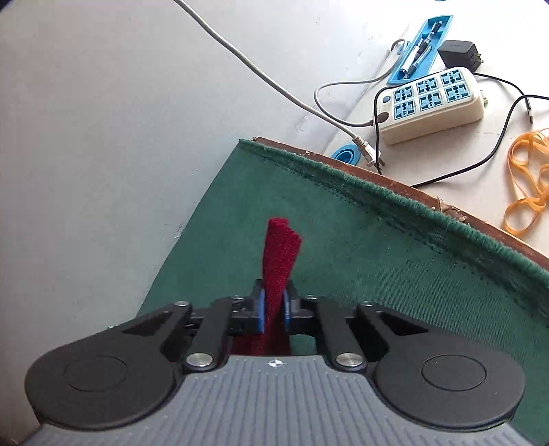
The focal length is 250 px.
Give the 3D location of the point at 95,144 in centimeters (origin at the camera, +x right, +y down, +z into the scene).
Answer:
(-26.5, -12.3, 29.3)

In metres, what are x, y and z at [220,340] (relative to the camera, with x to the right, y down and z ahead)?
(-0.016, 0.032, 0.067)

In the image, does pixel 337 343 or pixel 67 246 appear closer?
pixel 337 343

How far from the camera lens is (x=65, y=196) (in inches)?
11.63

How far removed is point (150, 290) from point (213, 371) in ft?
1.40

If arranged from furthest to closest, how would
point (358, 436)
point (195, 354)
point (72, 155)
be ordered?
point (72, 155) > point (195, 354) > point (358, 436)

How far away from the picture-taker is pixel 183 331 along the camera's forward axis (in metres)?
0.07

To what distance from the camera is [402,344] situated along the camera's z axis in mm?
60

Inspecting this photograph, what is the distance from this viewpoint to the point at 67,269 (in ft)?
1.08

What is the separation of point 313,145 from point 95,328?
550 millimetres

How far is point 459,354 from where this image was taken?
0.05 m

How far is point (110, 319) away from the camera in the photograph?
15.44 inches

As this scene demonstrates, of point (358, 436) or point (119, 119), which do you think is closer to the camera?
point (358, 436)

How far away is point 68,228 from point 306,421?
0.44m

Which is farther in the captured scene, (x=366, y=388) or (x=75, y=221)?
(x=75, y=221)

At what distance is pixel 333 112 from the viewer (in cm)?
41.8

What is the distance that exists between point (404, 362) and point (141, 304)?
471 millimetres

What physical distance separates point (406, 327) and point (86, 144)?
418mm

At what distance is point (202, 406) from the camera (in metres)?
0.04

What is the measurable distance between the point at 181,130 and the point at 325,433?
388 mm

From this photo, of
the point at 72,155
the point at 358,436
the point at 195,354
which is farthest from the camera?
the point at 72,155

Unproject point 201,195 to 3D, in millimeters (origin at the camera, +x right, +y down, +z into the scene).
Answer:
(-117, -52, 393)

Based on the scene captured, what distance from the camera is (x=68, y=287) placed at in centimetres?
33.8
